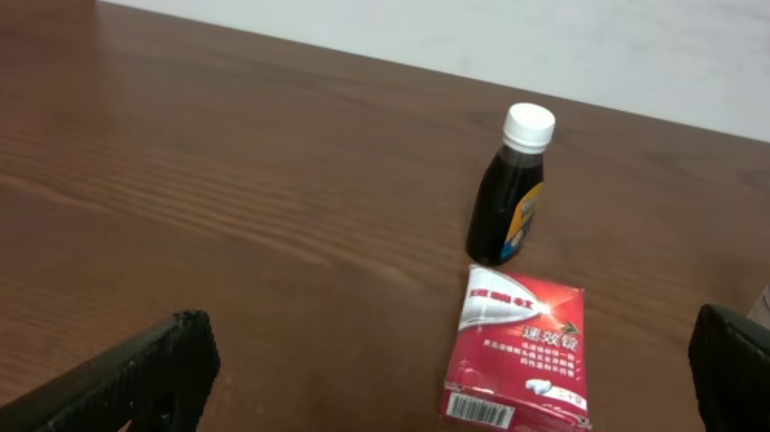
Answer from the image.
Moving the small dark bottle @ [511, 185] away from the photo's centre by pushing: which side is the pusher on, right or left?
left
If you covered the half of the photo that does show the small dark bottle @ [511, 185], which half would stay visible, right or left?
left
